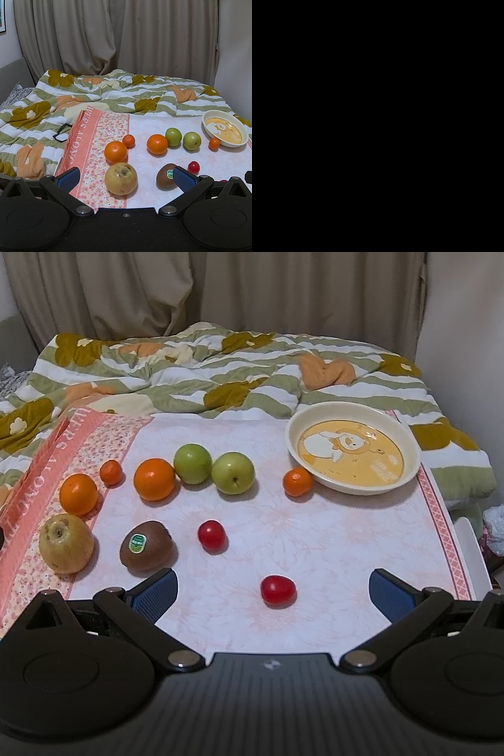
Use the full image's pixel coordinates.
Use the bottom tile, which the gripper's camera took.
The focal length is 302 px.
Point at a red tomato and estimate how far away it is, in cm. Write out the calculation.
Pixel: (278, 591)
Opposite edges: (260, 592), (297, 592)
Size in the image = 297 − 260 = 37 px
Physical size ≈ 3.6 cm
Depth = focal length × physical size ÷ size in the image = 302 × 3.6 ÷ 37 = 29.4 cm
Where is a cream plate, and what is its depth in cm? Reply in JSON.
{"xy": [412, 454], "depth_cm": 41.2}
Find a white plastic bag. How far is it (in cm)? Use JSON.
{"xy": [503, 526], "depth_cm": 66.8}
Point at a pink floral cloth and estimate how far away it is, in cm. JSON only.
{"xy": [348, 534], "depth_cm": 35.1}
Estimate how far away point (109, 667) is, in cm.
4.8
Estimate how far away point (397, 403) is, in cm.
86.5
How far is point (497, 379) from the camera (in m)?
0.707
